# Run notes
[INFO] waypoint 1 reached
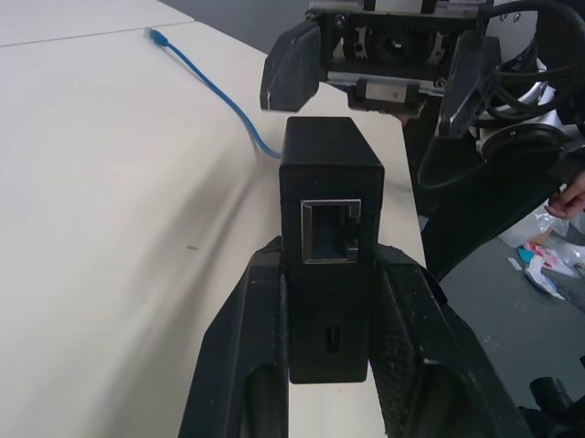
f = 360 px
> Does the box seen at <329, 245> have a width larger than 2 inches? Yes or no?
No.
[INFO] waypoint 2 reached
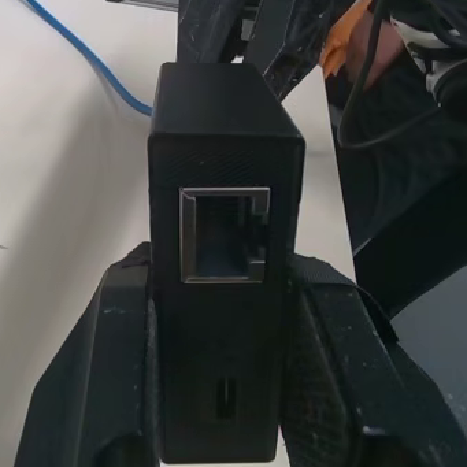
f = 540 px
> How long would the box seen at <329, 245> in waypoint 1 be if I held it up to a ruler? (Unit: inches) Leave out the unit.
2.9
